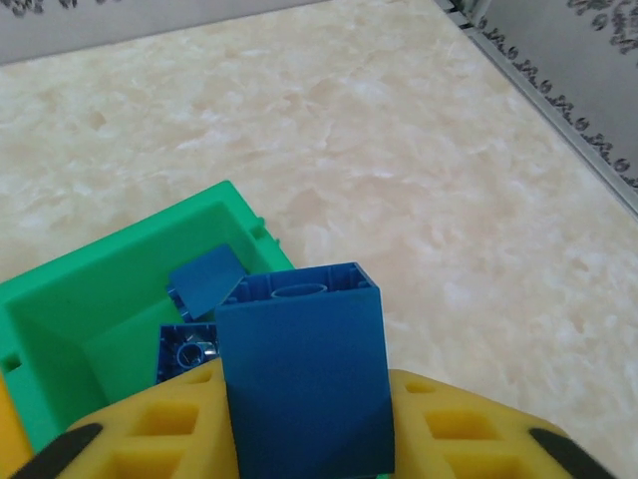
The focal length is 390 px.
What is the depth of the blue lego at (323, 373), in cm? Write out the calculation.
True size ~ 3.0 cm
Opposite edges: (227, 384), (387, 366)
Apparent size = sqrt((387 - 227)**2 + (384 - 366)**2) = 161 px
Depth = focal length * true size / apparent size = 390 * 3.0 / 161 = 7.3 cm
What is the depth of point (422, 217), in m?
0.301
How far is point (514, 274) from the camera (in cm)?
28.8
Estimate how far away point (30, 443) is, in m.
0.140
